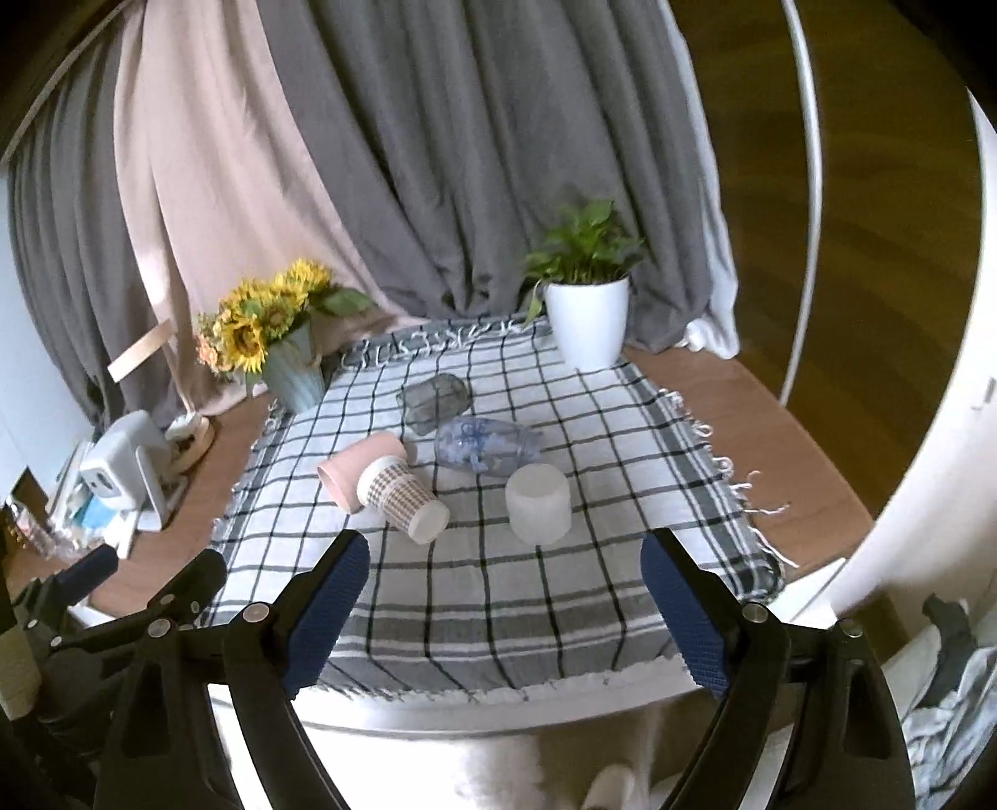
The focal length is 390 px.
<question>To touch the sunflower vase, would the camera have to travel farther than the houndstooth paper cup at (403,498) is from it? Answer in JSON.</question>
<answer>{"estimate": "yes"}</answer>
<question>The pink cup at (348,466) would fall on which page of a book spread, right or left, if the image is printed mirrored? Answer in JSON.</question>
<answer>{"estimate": "right"}</answer>
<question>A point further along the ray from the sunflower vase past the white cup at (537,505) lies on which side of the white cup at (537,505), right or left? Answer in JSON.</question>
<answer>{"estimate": "right"}</answer>
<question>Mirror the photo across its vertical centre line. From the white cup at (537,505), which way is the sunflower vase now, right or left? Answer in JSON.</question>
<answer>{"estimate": "right"}</answer>
